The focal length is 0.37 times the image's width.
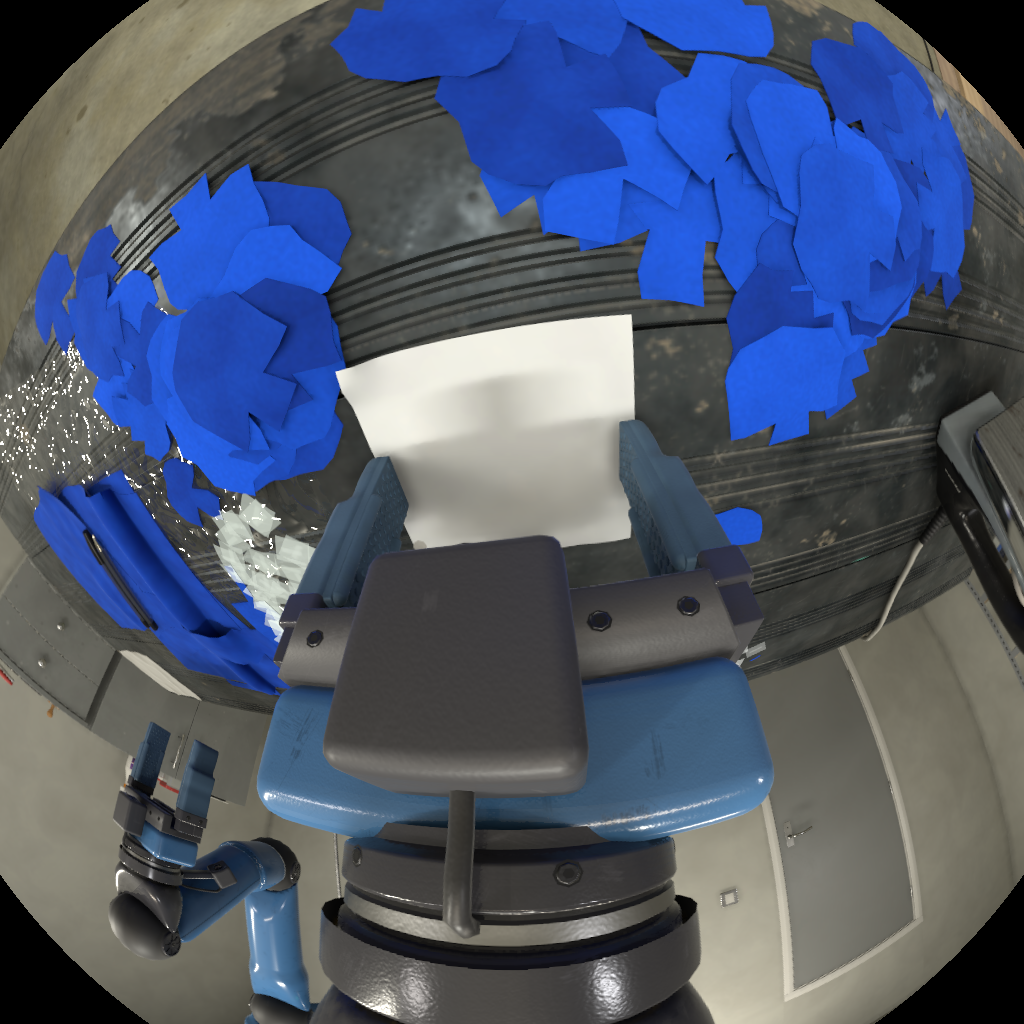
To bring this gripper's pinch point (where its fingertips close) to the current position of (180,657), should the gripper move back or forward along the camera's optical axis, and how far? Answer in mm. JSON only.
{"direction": "forward", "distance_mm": 167}

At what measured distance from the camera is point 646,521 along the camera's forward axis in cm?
12.1

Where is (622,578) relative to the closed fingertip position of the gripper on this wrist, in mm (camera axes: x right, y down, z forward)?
(66, 58, 52)

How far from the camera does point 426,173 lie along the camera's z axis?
3.33 inches

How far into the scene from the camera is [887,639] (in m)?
1.534

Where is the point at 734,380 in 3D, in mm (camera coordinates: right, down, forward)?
(91, -54, 130)

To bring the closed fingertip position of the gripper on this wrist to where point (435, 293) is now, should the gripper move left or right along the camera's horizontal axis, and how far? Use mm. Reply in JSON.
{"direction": "left", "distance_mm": 24}

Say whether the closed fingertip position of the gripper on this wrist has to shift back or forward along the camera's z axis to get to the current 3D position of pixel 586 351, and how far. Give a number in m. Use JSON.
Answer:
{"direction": "back", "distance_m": 0.030}

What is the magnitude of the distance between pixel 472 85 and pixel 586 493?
16.9 centimetres

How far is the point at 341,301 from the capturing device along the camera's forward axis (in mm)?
112

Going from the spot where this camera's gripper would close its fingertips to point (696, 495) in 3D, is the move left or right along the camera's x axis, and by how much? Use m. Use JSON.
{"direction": "right", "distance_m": 0.057}

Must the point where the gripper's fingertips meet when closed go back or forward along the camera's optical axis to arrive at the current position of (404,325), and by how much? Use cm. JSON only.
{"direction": "back", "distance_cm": 3.7}

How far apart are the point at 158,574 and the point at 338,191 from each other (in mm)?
288

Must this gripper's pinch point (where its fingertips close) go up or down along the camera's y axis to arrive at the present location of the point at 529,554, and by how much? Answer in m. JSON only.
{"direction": "down", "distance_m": 0.026}

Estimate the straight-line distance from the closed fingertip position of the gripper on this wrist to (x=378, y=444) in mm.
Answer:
55

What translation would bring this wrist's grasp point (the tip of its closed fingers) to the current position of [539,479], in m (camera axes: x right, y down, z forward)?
(0.014, 0.006, 0.007)

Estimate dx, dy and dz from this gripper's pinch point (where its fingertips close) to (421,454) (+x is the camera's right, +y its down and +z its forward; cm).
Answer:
(-3.5, -0.4, -0.3)

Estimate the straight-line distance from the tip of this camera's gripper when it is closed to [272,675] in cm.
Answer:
34.8

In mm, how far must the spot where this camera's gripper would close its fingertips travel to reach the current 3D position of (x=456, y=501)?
30

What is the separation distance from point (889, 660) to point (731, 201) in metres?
2.933
